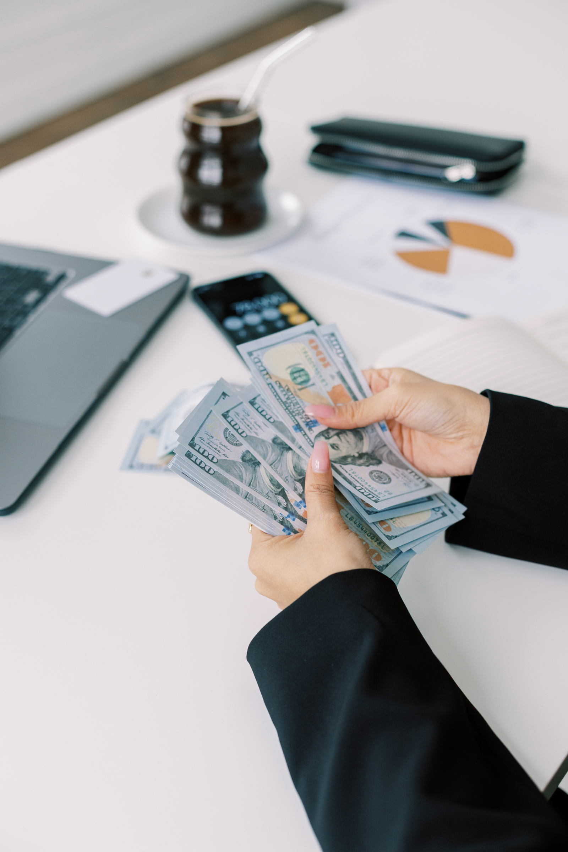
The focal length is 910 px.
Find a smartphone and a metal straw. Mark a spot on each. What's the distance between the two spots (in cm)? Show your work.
Smartphone: at (250, 307), depth ≈ 72.2 cm
Metal straw: at (272, 64), depth ≈ 76.0 cm
Gap across the image ≈ 20.9 cm
Depth gap = 76.0 - 72.2 = 3.8 cm
Straight-line distance = √(gap across the image² + depth gap²) = √(20.9² + 3.8²) = 21.2 cm
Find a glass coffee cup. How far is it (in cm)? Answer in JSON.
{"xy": [223, 168], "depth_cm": 75.7}
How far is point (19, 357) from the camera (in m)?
0.66
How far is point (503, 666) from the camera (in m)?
0.52
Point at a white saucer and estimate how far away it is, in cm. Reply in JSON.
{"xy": [206, 245], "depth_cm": 80.1}
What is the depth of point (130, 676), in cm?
51.2
